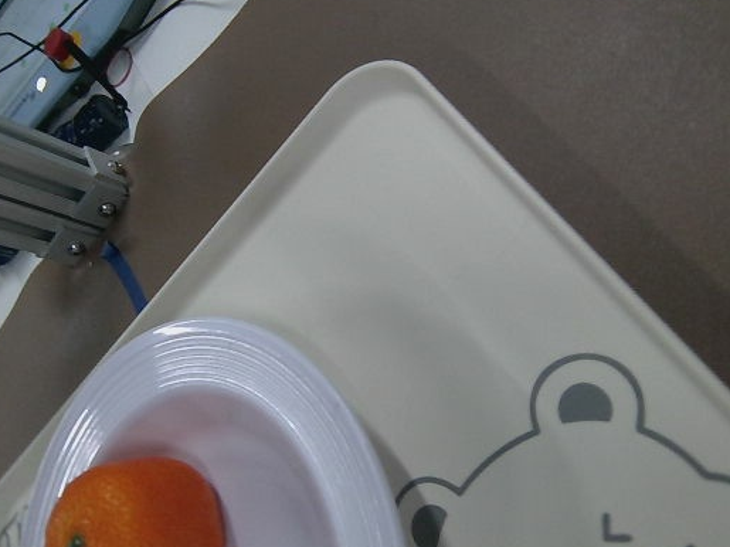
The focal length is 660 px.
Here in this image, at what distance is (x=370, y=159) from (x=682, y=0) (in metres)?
0.127

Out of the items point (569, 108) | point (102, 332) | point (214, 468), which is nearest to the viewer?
point (569, 108)

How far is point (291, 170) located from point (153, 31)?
38.0cm

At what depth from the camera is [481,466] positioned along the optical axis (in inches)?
8.86

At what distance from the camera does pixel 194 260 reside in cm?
32.9

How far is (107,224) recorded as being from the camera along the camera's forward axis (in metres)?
0.391

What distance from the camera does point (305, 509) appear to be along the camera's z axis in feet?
0.847

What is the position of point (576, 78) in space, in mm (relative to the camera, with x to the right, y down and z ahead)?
(76, -70, 240)

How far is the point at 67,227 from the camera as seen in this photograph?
37.9 cm

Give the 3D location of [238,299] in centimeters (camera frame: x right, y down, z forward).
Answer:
(-6.0, 1.3, 31.2)

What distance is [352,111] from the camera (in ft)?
0.972

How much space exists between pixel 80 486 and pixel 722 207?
0.251 m

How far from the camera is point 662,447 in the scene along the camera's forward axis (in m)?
0.194

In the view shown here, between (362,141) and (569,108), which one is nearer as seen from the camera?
(569,108)

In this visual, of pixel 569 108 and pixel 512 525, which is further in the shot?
pixel 569 108

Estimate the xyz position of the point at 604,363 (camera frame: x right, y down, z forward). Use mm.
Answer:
(76, 29, 210)

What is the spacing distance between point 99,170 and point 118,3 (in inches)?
12.19

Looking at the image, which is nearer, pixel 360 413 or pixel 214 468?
pixel 360 413

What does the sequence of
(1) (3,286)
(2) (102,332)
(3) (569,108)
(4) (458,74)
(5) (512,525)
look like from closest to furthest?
1. (5) (512,525)
2. (3) (569,108)
3. (4) (458,74)
4. (2) (102,332)
5. (1) (3,286)

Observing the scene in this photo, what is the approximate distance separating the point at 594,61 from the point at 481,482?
153 millimetres

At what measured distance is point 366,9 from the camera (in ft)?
1.015

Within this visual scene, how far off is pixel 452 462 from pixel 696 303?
3.75 inches

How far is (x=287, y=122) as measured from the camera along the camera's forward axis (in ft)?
1.064
